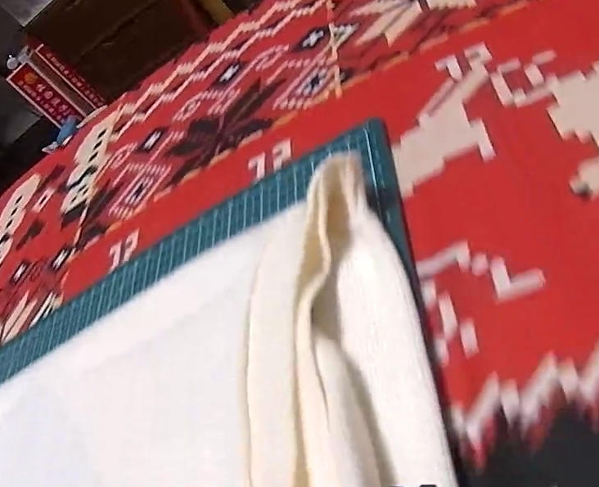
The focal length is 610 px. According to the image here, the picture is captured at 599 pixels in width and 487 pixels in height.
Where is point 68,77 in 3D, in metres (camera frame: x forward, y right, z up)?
(1.946, -0.806, 0.591)

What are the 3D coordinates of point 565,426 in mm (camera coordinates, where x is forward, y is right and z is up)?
(152, 74, -50)

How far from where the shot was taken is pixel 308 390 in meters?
0.19

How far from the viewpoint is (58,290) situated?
40.0cm

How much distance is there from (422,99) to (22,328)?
310mm

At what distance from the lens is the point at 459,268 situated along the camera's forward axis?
0.682 ft

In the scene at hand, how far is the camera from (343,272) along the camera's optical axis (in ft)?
0.72

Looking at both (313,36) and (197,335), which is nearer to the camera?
(197,335)

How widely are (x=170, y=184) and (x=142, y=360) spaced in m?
0.15

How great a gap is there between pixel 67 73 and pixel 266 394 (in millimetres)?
2024

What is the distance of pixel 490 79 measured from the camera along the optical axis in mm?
261

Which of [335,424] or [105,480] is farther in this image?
[105,480]

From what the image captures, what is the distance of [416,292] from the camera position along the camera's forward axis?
213 millimetres

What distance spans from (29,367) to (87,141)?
270mm

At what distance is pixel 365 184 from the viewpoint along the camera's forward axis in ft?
0.86

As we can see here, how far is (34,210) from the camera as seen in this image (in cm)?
52.8

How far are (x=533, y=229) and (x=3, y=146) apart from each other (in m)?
2.44

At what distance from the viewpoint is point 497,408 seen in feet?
0.55

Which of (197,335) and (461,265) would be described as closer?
(461,265)

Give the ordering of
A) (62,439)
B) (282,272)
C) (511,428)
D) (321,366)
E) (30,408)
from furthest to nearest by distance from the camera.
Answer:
(30,408) → (62,439) → (282,272) → (321,366) → (511,428)

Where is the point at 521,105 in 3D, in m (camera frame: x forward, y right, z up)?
(0.240, 0.090, 0.060)

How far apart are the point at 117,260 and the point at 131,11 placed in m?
1.55

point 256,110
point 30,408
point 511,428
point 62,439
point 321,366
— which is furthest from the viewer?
point 256,110
